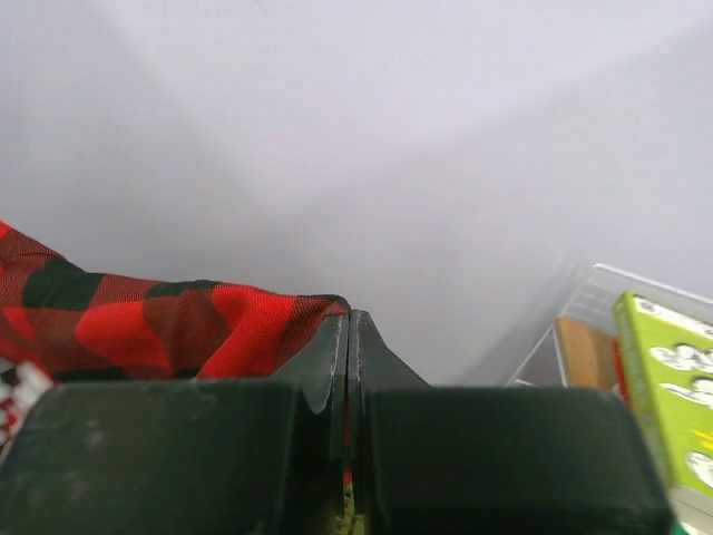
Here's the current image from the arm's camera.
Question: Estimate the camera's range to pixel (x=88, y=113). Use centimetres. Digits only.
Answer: 49.4

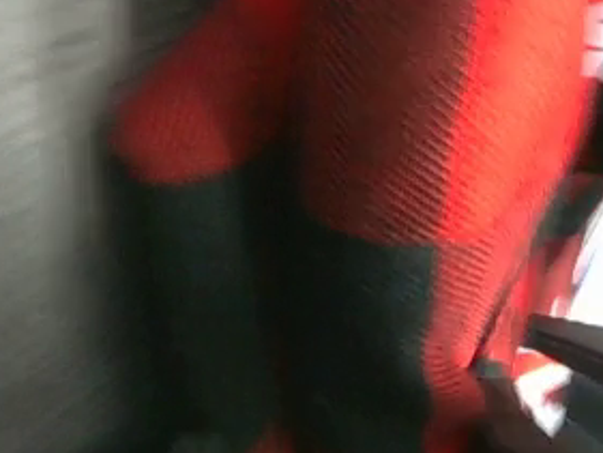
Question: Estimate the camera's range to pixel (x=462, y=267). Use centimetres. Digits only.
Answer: 10.1

